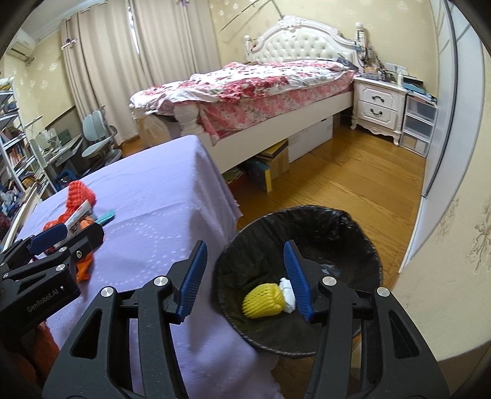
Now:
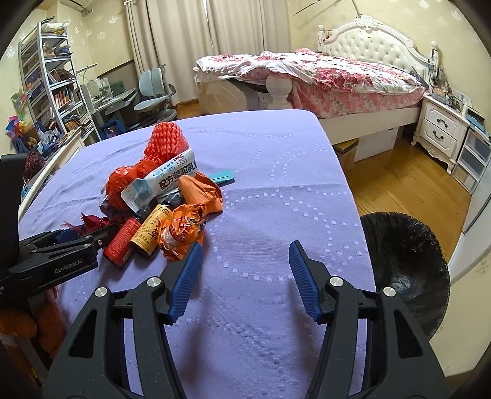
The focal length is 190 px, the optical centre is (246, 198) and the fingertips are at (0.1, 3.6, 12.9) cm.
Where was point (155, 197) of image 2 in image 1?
[69, 240]
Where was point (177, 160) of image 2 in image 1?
[79, 210]
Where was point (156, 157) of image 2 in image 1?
[72, 209]
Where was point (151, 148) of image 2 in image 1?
[68, 203]
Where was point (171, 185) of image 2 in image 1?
[78, 229]
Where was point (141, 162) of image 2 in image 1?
[61, 215]
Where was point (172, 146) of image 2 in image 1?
[78, 200]
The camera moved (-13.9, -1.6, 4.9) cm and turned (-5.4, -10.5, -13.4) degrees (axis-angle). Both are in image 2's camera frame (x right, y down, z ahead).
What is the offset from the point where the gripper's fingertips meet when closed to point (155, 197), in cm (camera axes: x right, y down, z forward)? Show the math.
In image 1: (69, 240)
Lens distortion: too large to triangulate
Depth by eye ≈ 19.2 cm
Right of the camera ≈ -10.0 cm
Down from the camera ≈ -0.1 cm
From the fingertips = (right, down, depth) − fingertips = (-10.0, -0.1, 19.2) − (0.1, 3.6, 12.9) = (-10.1, -3.7, 6.3) cm
Would the fingertips close on that exact spot? no
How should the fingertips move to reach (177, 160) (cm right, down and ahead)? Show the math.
In image 1: (79, 210)
Lens distortion: too large to triangulate
Depth by eye ≈ 20.4 cm
Right of the camera ≈ -7.9 cm
Down from the camera ≈ -4.4 cm
From the fingertips = (right, down, depth) − fingertips = (-7.9, -4.4, 20.4) − (0.1, 3.6, 12.9) = (-8.0, -8.0, 7.5) cm
Would the fingertips close on that exact spot? no
